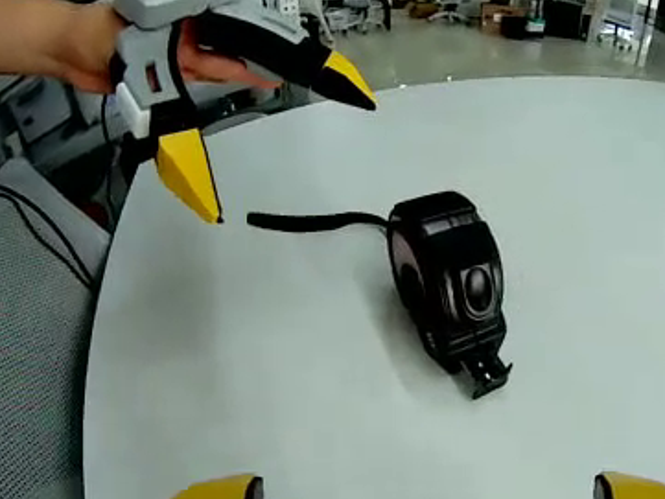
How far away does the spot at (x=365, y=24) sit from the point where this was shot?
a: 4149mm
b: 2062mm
a
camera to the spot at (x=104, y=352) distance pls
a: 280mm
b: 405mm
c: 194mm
a
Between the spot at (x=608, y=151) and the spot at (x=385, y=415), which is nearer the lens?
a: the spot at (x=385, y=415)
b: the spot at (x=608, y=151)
a
